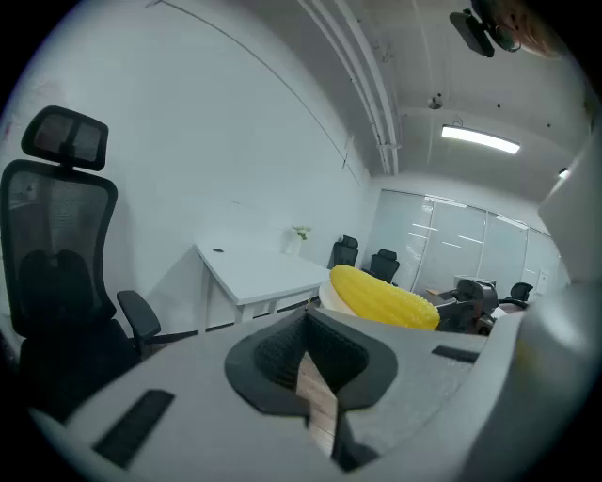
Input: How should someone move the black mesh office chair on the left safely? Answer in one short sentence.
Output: Hold it by the backrest and roll it slowly, keeping it clear of the desk.
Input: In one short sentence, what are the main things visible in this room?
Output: The room has office chairs, desks, a small plant, a bumpy yellow item, ceiling lights and glass panels.
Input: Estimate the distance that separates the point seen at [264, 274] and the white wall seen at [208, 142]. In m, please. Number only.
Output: 0.9
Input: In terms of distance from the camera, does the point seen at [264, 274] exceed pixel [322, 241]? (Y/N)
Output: N
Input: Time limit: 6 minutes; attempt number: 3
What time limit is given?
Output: 6 minutes
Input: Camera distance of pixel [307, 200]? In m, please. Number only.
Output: 1.5
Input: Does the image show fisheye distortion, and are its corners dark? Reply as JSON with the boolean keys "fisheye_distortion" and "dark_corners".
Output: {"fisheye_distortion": true, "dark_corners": true}
